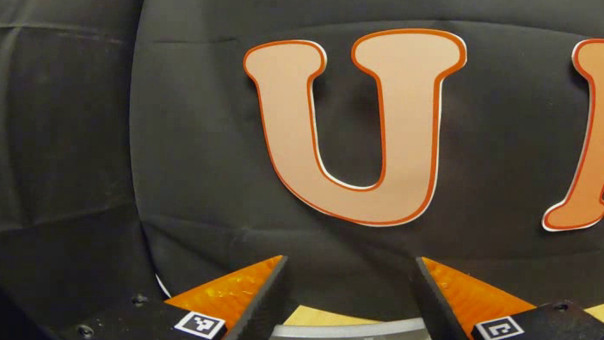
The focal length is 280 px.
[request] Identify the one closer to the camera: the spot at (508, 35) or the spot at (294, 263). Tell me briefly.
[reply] It's the spot at (508, 35).
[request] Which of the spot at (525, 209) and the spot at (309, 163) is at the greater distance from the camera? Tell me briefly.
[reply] Looks like the spot at (309, 163).
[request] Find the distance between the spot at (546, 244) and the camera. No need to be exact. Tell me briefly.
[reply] It's 311 millimeters away.
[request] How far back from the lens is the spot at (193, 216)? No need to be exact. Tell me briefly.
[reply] Close to 586 millimeters.
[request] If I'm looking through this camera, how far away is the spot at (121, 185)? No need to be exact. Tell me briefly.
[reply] Roughly 559 millimeters from the viewpoint.
